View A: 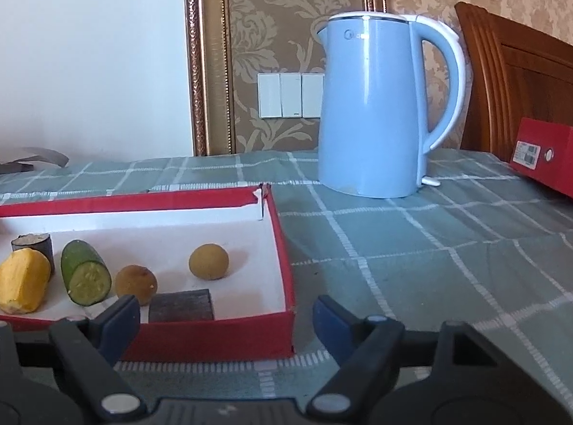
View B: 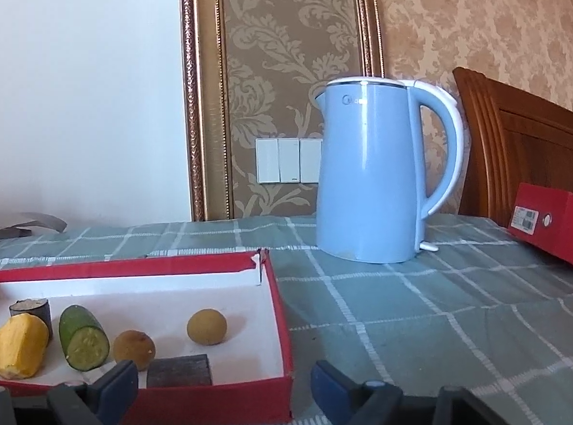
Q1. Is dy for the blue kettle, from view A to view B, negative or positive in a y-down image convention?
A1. Positive.

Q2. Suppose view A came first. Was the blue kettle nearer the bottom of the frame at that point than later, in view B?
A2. No.

